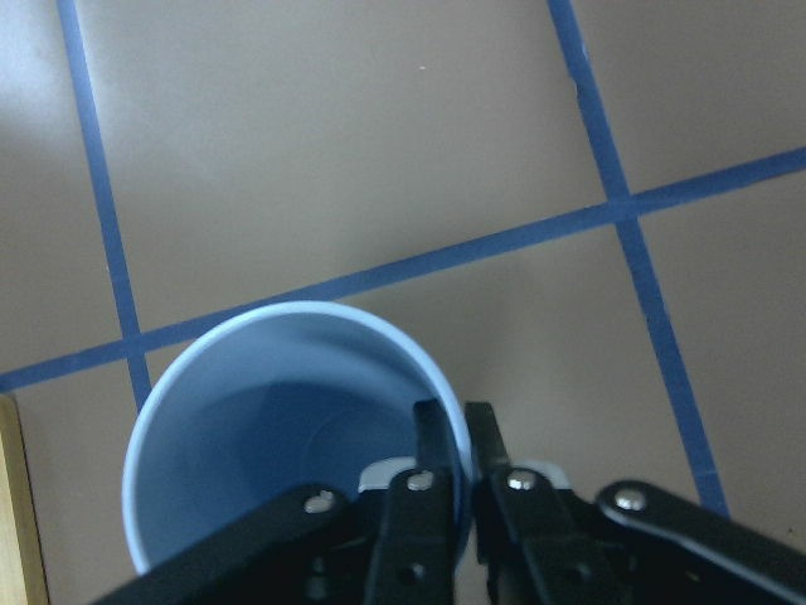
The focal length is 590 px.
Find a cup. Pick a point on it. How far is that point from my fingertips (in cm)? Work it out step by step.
Where the fingertips would meet: pixel (455, 443), depth ~ 15.9 cm
Cup: pixel (295, 393), depth ~ 19.9 cm
Forward = object depth - fingertip depth = 19.9 - 15.9 = 4.0 cm
Right of the fingertips ~ -5.1 cm
Down from the fingertips ~ -0.7 cm
Straight-line distance = sqrt(forward**2 + right**2 + down**2) = sqrt(4.0**2 + (-5.1)**2 + (-0.7)**2) = 6.5 cm
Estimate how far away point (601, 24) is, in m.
0.262
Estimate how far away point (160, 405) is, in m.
0.152
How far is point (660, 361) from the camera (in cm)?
25.0
